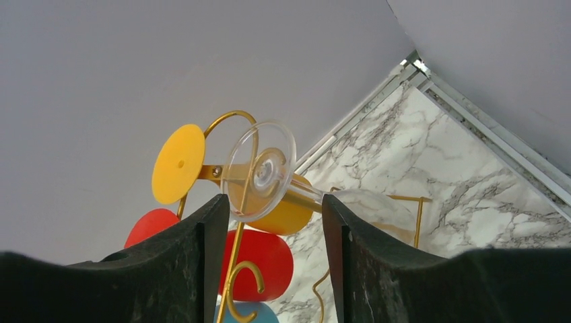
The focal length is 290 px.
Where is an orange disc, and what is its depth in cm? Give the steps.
Position in the image: (181, 155)
Edges: (163, 203), (194, 124)
Span in the image = √((194 - 163)² + (203 - 124)²) = 85 px
True span ≈ 7.4 cm
Distance from the camera = focal length × true span / span in the image = 290 × 7.4 / 85 = 25.2 cm
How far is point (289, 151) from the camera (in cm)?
18.2
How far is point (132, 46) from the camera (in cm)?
36.7
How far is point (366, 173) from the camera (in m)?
0.521
